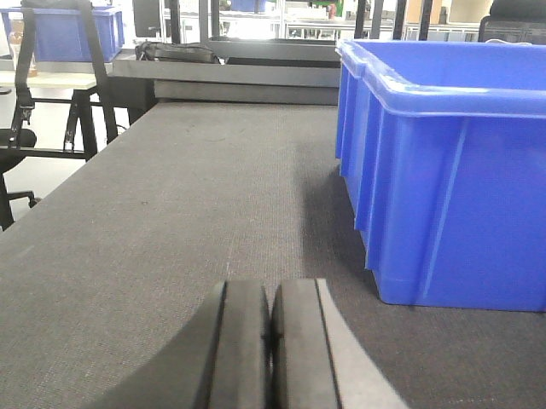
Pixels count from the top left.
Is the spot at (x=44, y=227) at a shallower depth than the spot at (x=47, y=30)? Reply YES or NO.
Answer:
YES
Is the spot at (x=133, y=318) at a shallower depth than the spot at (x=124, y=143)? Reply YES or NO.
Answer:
YES
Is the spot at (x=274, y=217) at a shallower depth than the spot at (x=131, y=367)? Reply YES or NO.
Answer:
NO
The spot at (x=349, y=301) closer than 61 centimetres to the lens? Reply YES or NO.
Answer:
YES
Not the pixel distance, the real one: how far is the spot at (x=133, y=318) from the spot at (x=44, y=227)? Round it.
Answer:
19 centimetres
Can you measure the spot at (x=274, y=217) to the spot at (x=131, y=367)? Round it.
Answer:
24 centimetres
